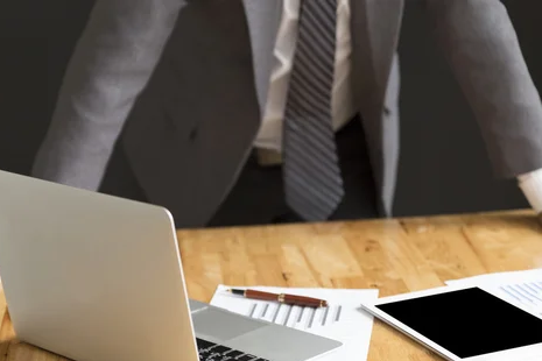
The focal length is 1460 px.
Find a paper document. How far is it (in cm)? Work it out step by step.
Location: (316, 323)
Edge pixels: (216, 291), (368, 341)
Span in the image = √((368 − 216)² + (341 − 291)²) = 160 px
Real span ≈ 20.2 cm
Depth = focal length × real span ÷ span in the image = 1460 × 20.2 ÷ 160 = 184.3 cm
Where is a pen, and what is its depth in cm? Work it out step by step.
Location: (280, 298)
Edge pixels: (229, 290), (326, 304)
Span in the image = √((326 − 229)² + (304 − 290)²) = 98 px
Real span ≈ 12.8 cm
Depth = focal length × real span ÷ span in the image = 1460 × 12.8 ÷ 98 = 190.7 cm
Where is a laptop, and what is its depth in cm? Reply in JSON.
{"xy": [125, 292], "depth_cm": 162.7}
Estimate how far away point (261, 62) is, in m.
2.187
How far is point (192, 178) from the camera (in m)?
2.392
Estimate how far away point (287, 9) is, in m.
2.226
